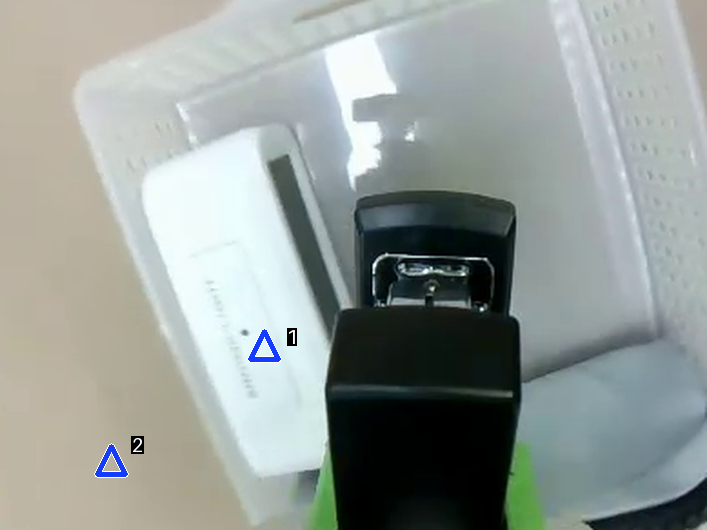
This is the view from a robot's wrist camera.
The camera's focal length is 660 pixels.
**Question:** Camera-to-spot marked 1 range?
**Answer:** ~23.7 cm

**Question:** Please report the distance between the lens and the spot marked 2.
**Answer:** ~33.8 cm

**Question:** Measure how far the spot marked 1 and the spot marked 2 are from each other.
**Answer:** ~16.3 cm

